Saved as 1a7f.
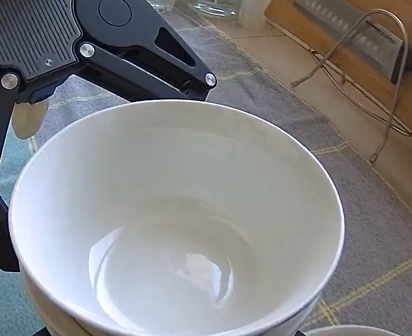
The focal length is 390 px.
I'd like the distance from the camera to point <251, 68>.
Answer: Around 50.5cm.
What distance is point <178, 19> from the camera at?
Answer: Around 60.5cm.
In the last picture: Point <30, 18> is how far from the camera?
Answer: Around 15.4cm.
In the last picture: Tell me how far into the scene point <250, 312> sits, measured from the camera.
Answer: Around 12.8cm.
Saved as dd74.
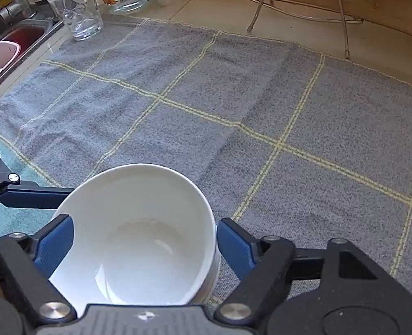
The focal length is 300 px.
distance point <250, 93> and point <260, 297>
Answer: Around 30.0cm.
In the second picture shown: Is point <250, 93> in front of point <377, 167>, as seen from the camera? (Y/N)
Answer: N.
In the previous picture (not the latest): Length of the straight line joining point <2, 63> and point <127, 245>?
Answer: Around 9.3cm.
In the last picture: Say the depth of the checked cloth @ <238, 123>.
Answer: Around 31.3cm.
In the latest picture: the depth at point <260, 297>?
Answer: Around 6.4cm.
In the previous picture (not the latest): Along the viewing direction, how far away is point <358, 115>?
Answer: Around 47.7cm.
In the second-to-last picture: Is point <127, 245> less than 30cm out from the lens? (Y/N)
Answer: Y.
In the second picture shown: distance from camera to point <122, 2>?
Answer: Around 48.6cm.
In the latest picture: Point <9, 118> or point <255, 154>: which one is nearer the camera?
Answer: Point <255, 154>.
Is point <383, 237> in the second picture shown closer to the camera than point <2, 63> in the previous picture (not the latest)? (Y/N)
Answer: N.
